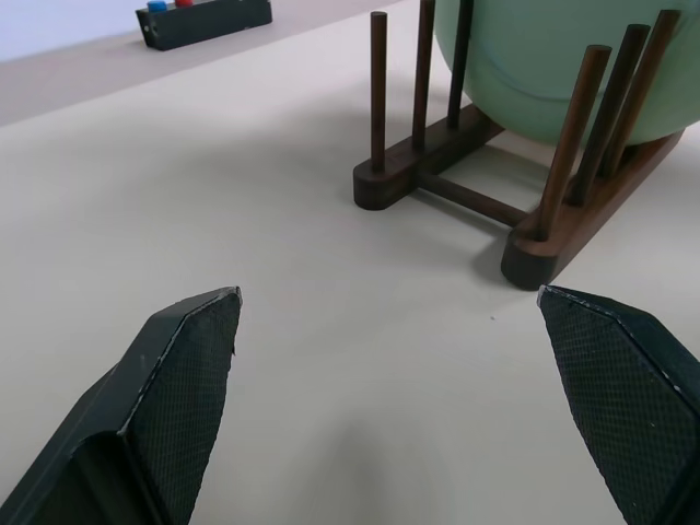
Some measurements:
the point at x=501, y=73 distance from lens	24 centimeters
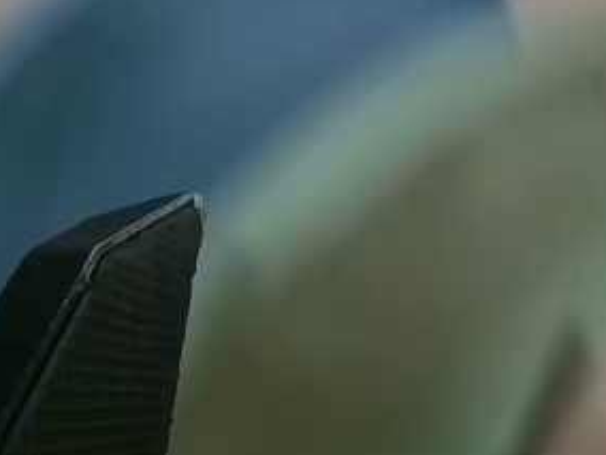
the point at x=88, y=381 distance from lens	7 centimeters
